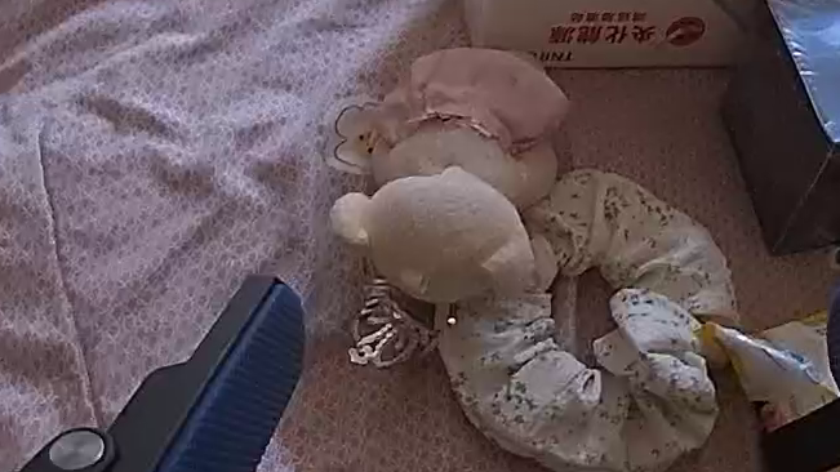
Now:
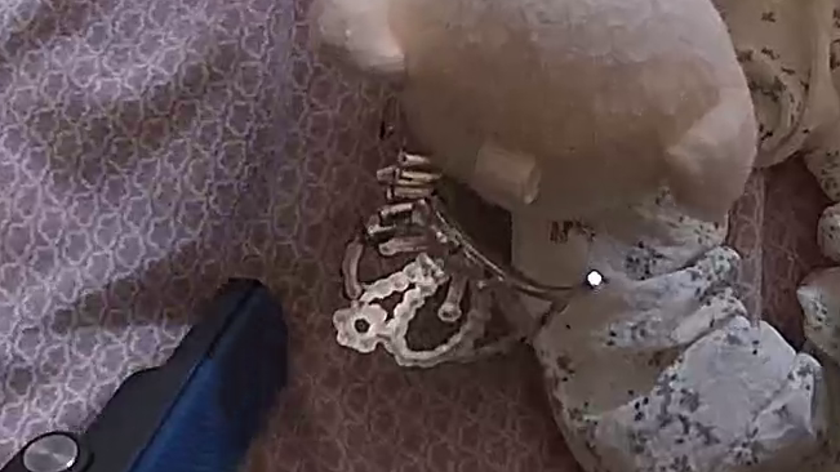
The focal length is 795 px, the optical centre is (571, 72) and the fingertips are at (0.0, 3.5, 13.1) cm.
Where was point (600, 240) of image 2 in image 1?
[482, 318]
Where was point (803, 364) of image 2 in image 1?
[584, 371]
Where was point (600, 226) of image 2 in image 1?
[480, 311]
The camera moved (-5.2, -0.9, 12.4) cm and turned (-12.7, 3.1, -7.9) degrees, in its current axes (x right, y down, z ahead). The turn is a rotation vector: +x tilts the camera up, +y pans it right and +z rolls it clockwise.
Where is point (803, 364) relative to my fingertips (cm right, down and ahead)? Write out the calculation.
Same point in image 1: (584, 371)
Lens distortion: large, but it has little effect on this depth
Corrected for the turn = (584, 371) rotated by (12.7, -3.1, 7.9) degrees = (514, 179)
Shift in x = 514 - 803 = -289 px
Pixels from centre = 514 - 571 = -57 px
Depth = (focal length × move right - pixels from centre × move ahead) / shift = (795 × (-5.2) - (-57) × 12.4) / (-289) = (-4134 - (-706.8)) / (-289) = -3427.2 / (-289) = 11.9 cm
Right of the camera ≈ 3.7 cm
Down from the camera ≈ 4.7 cm
Offset = (right, down, depth) - fingertips = (3.7, 4.7, 11.9) - (0.0, 3.5, 13.1) = (3.7, 1.2, -1.2) cm
Between the fingers? maybe
